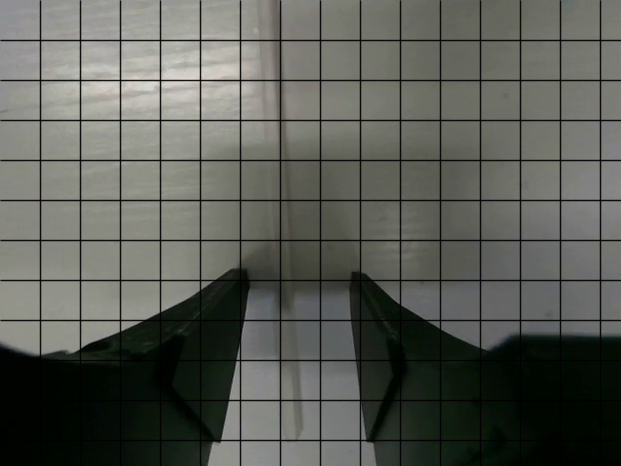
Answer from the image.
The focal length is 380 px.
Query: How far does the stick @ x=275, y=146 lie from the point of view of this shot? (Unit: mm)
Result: 132
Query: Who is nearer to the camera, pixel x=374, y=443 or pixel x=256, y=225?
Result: pixel x=374, y=443
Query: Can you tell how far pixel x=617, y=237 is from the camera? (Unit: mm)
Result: 150
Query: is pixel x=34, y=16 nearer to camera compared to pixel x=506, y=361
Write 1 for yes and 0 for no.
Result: 0
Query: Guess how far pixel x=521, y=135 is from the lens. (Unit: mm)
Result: 133
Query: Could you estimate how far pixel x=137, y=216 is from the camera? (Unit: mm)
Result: 140
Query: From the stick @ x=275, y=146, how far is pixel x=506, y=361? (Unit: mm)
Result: 110
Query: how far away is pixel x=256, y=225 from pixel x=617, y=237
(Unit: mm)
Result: 143
